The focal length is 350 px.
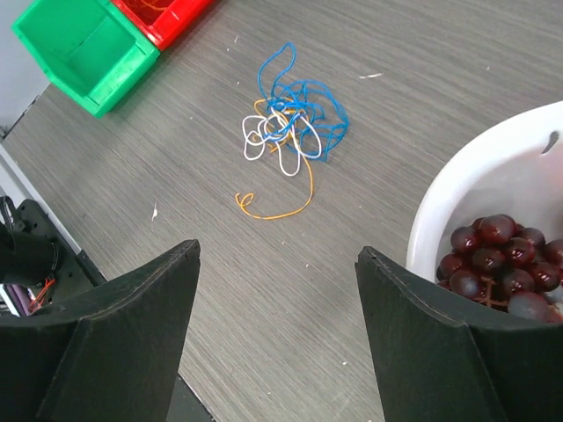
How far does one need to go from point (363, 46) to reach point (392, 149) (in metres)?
0.131

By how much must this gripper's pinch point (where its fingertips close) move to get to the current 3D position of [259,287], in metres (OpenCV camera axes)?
(-0.020, 0.060, 0.201)

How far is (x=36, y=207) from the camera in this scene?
0.467 meters

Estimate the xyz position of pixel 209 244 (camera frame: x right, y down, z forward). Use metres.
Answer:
(-0.080, 0.038, 0.380)

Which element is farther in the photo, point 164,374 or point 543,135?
point 543,135

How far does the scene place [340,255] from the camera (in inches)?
13.15

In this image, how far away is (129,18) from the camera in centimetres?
41.4

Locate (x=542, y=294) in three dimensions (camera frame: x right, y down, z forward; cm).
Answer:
(17.4, 5.6, 22.8)

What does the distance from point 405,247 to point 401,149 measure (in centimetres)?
9.7

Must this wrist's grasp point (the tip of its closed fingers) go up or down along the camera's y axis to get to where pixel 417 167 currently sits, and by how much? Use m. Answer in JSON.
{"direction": "up", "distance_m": 0.060}

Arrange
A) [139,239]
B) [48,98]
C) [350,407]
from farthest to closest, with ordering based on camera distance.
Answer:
1. [48,98]
2. [139,239]
3. [350,407]

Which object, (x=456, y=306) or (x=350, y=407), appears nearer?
(x=456, y=306)

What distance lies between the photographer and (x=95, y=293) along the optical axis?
0.090 metres

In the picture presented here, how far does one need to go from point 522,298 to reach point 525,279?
19mm

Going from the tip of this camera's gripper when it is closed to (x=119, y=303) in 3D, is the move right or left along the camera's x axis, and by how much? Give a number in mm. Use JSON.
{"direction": "left", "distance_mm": 36}

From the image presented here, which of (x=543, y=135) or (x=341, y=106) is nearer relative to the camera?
(x=543, y=135)

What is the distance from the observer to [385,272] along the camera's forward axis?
110 mm

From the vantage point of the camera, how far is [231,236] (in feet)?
1.228

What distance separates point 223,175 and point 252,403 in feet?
0.783

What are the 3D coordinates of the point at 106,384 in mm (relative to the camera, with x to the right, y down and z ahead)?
(-38, 37, 73)

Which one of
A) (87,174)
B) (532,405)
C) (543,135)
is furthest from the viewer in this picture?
(87,174)

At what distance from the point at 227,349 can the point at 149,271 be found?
26.6cm

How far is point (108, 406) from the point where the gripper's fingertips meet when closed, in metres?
0.085

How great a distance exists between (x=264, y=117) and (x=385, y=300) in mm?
324

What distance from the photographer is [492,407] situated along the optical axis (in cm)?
6.0

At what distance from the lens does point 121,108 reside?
1.551ft

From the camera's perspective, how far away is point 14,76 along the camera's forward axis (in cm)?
56.2
